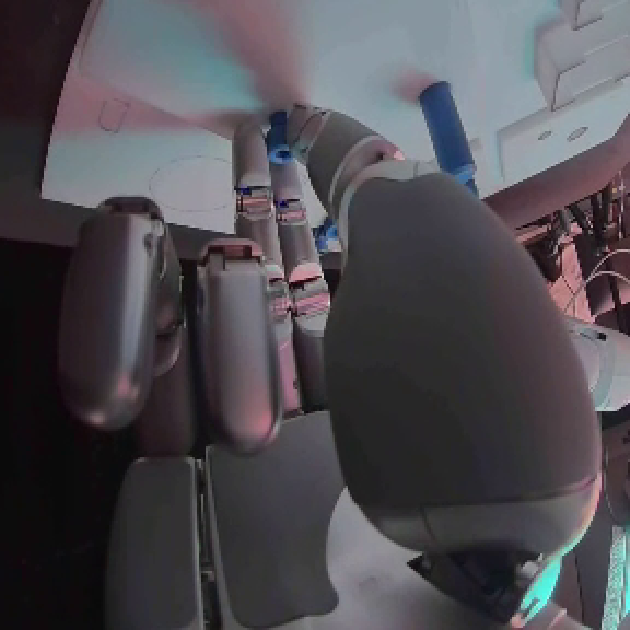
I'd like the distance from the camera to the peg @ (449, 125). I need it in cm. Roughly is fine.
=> It's 10 cm away.
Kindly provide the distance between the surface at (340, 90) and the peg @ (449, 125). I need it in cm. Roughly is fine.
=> About 5 cm apart.
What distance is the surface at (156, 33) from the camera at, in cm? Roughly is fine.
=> Approximately 7 cm.
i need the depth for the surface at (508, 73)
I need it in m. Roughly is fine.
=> Approximately 0.11 m.
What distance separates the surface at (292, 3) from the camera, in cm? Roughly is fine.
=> Its depth is about 7 cm.
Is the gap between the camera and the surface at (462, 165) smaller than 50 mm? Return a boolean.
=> false
